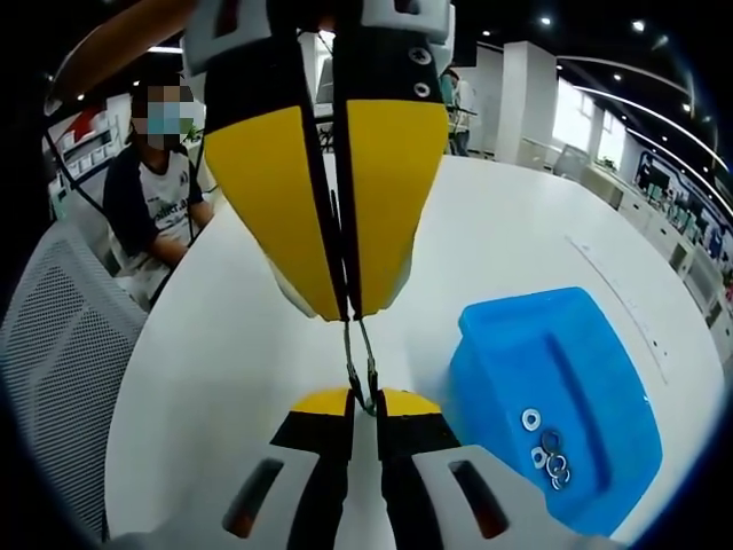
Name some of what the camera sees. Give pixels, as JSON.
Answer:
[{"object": "tweezers", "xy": [356, 362]}, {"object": "seated person", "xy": [160, 194]}]

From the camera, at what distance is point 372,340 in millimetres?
170

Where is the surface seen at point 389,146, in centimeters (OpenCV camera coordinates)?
(0.4, -2.6, 4.1)

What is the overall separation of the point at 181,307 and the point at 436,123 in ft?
0.832

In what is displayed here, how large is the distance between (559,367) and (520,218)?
10.67 inches

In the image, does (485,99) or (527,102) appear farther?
(485,99)

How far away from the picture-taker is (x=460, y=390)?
5.20 inches

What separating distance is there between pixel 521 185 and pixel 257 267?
58.6 centimetres

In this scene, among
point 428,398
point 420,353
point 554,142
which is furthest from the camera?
point 554,142

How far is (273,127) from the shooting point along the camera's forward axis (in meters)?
0.036

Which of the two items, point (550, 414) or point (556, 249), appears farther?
point (556, 249)

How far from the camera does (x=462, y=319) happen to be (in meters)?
0.121

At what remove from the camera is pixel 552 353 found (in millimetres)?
150

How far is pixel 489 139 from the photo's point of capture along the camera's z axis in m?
3.434

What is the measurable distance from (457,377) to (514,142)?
13.708 ft

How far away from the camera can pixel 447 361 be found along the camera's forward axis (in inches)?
6.15

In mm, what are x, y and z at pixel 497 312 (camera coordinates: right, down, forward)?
(74, 18, 125)

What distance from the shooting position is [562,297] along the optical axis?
0.134 meters
